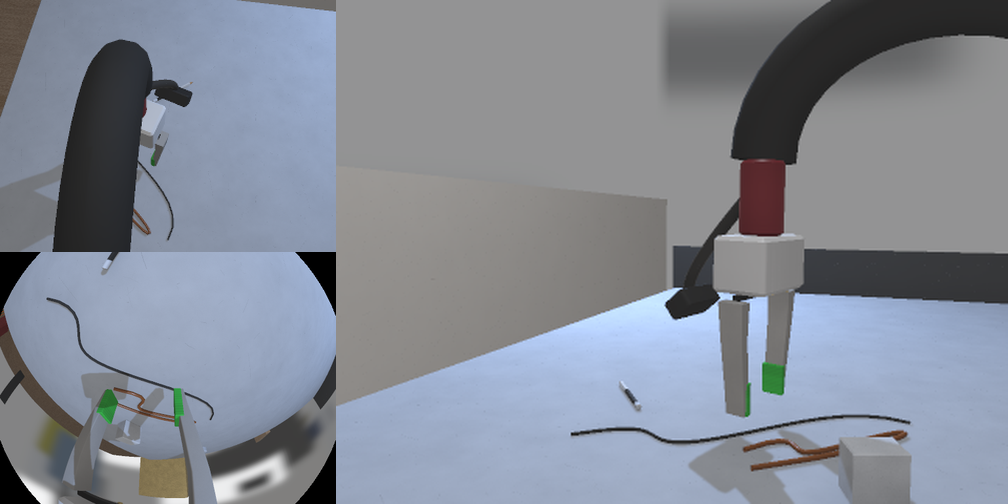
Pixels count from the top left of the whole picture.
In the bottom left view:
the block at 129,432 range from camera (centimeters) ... 20.3
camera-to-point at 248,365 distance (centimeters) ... 13.6
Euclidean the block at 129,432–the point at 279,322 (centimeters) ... 33.0
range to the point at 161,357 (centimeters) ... 12.8
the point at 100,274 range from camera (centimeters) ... 6.1
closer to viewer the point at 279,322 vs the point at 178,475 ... point at 279,322
